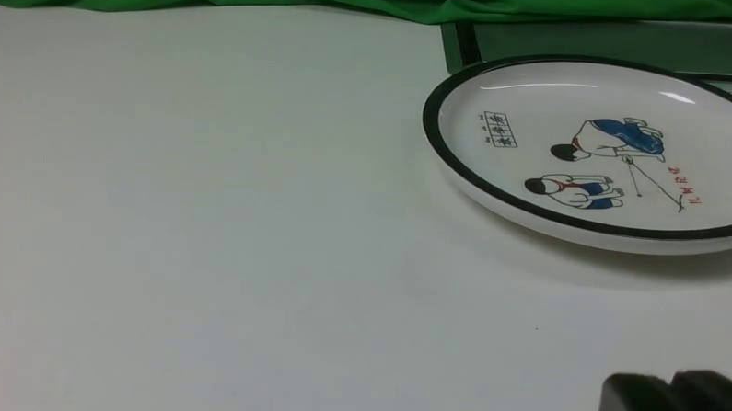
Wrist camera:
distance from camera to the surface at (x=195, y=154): 43.7 centimeters
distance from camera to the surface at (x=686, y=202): 41.2 centimeters
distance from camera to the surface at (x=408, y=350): 32.3 centimeters
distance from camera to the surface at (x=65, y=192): 40.2 centimeters
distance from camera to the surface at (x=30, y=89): 48.7 centimeters
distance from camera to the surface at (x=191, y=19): 59.0 centimeters
